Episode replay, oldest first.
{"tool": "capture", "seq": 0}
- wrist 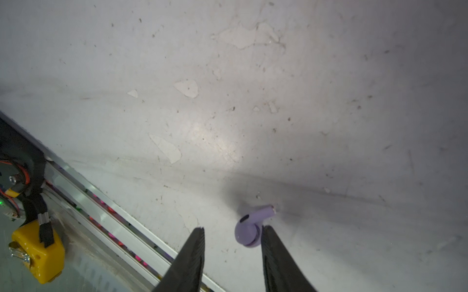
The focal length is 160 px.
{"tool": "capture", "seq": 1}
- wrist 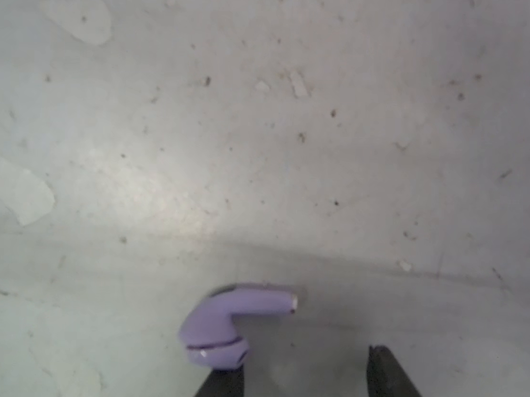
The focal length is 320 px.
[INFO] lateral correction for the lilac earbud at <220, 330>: left
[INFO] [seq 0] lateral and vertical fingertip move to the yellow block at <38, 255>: 19.4 cm to the left / 8.4 cm down
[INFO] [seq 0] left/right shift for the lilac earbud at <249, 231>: 1.3 cm to the right
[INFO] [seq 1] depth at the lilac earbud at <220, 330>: 9.2 cm
